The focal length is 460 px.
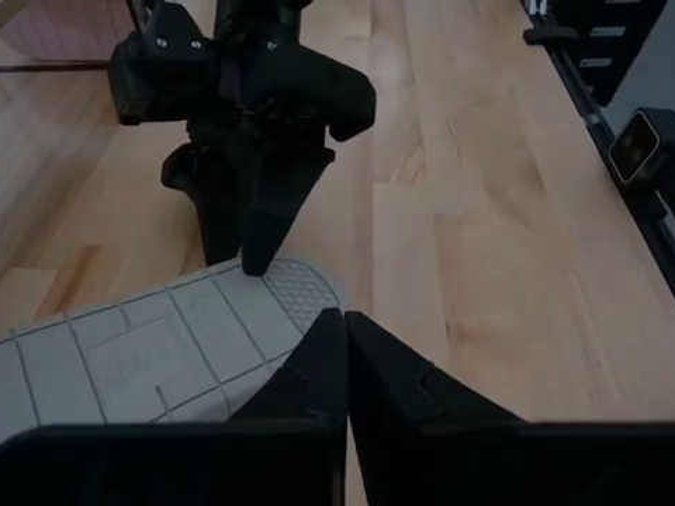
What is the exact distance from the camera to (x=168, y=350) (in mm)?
220

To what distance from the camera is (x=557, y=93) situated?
1.670 ft

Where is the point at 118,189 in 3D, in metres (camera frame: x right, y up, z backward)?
(-0.192, 0.056, -0.386)

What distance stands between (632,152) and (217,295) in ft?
1.132

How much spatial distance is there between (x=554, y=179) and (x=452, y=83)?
0.177 metres

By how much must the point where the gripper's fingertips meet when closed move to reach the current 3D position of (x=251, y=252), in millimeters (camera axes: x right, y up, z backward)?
(-49, 21, -137)

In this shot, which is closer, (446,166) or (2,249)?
(2,249)

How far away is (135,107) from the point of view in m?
0.248

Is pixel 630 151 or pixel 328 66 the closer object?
pixel 328 66

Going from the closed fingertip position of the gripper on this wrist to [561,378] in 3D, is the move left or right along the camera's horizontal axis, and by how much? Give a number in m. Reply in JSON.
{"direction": "right", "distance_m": 0.132}

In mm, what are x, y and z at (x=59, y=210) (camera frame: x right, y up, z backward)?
(-234, 36, -366)

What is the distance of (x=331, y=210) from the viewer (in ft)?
1.227

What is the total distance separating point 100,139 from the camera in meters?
0.434

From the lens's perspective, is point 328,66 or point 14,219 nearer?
point 328,66

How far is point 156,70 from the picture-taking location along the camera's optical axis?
0.238 m

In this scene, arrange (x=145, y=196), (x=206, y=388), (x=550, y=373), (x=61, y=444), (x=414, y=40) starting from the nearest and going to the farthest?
(x=61, y=444)
(x=206, y=388)
(x=550, y=373)
(x=145, y=196)
(x=414, y=40)

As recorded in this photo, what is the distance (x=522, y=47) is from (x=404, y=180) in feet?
1.040

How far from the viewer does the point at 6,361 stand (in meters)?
0.204

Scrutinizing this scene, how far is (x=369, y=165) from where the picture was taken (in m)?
0.416

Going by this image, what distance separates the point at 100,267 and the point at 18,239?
8.2cm

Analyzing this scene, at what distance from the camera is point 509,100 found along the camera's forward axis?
0.497 metres

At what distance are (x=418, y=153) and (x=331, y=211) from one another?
0.114 meters

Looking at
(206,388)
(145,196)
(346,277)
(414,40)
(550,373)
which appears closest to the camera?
(206,388)

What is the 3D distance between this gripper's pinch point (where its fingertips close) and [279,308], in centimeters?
14.7

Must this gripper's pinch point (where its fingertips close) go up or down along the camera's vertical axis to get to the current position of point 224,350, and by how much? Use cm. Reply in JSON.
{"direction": "down", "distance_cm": 2.9}

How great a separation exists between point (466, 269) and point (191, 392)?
213 millimetres

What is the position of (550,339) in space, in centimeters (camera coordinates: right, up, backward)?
(13.5, -5.5, -29.9)
